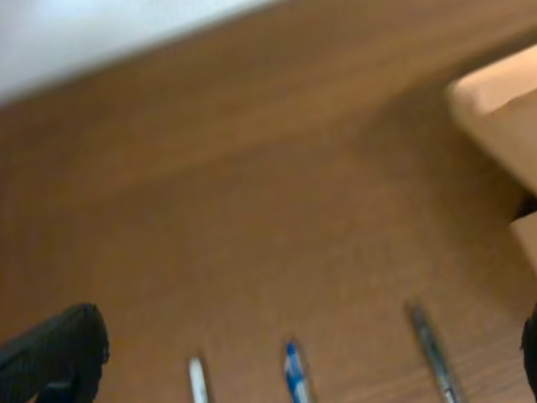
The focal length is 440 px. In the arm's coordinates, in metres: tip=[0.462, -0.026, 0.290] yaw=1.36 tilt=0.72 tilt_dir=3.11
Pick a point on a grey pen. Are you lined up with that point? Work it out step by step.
Grey pen: at (449, 386)
Spot straight below the gripper: (369, 292)
Gap right in the image ≈ 0.065 m
Gap up in the image ≈ -0.075 m
Image right, in the arm's axes = (cos(yaw), sin(yaw)) = (cos(1.36), sin(1.36)) = (0.209, 0.978)
Image up, in the arm's axes = (-sin(yaw), cos(yaw)) = (-0.978, 0.209)
Move = gap right · image right + gap up · image up = 0.065 · (0.209, 0.978) + (-0.075) · (-0.978, 0.209) = (0.087, 0.048) m
New position = tip + move = (0.462, -0.026) + (0.087, 0.048) = (0.549, 0.022) m
Length of the move = √(0.087² + 0.048²) = 0.099 m
Lined up (within 0.02 m)? 0.099 ≥ 0.02, so no
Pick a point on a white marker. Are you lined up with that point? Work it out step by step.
White marker: at (195, 366)
Spot straight below the gripper: (369, 292)
Gap right in the image ≈ -0.155 m
Gap up in the image ≈ -0.067 m
Image right, in the arm's axes = (cos(yaw), sin(yaw)) = (cos(1.36), sin(1.36)) = (0.209, 0.978)
Image up, in the arm's axes = (-sin(yaw), cos(yaw)) = (-0.978, 0.209)
Move = gap right · image right + gap up · image up = -0.155 · (0.209, 0.978) + (-0.067) · (-0.978, 0.209) = (0.033, -0.166) m
New position = tip + move = (0.462, -0.026) + (0.033, -0.166) = (0.495, -0.192) m
Length of the move = √(0.033² + (-0.166)²) = 0.169 m
Lined up (within 0.02 m)? 0.169 ≥ 0.02, so no
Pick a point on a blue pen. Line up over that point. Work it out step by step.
Blue pen: at (294, 371)
Spot straight below the gripper: (369, 292)
Gap right in the image ≈ -0.064 m
Gap up in the image ≈ -0.068 m
Image right, in the arm's axes = (cos(yaw), sin(yaw)) = (cos(1.36), sin(1.36)) = (0.209, 0.978)
Image up, in the arm's axes = (-sin(yaw), cos(yaw)) = (-0.978, 0.209)
Move = gap right · image right + gap up · image up = -0.064 · (0.209, 0.978) + (-0.068) · (-0.978, 0.209) = (0.053, -0.077) m
New position = tip + move = (0.462, -0.026) + (0.053, -0.077) = (0.515, -0.103) m
Length of the move = √(0.053² + (-0.077)²) = 0.093 m
Lined up before moving (within 0.02 m)? 0.093 ≥ 0.02, so no
